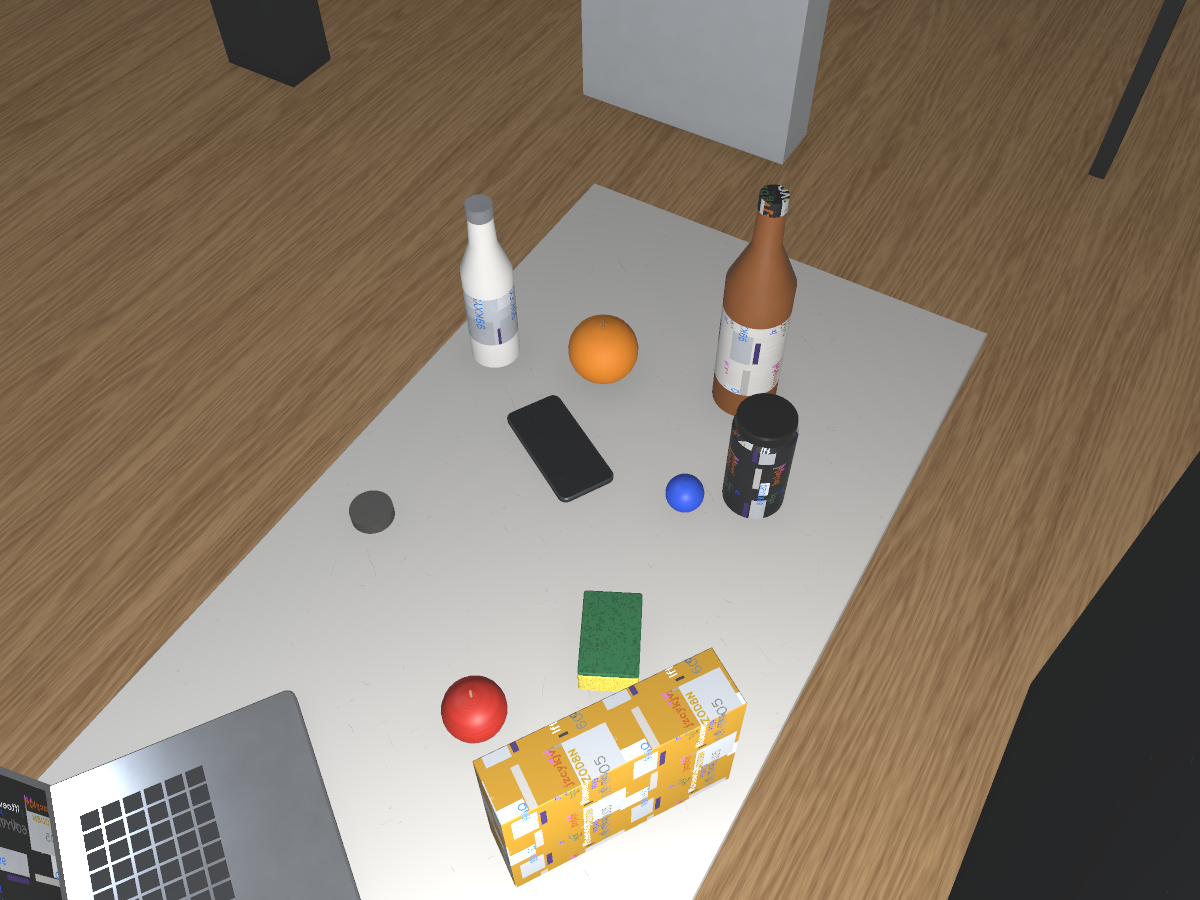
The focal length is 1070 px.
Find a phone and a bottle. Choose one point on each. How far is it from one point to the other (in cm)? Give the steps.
Phone: at (560, 448), depth ≈ 122.8 cm
Bottle: at (756, 308), depth ≈ 112.2 cm
Gap across the image ≈ 25.6 cm
Depth gap = 122.8 - 112.2 = 10.6 cm
Straight-line distance = sqrt(gap across the image^2 + depth gap^2) = sqrt(25.6^2 + 10.6^2) = 27.7 cm
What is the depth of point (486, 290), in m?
1.211
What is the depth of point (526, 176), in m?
2.677
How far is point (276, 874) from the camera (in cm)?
93.9
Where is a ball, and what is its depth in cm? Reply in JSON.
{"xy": [684, 493], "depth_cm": 115.2}
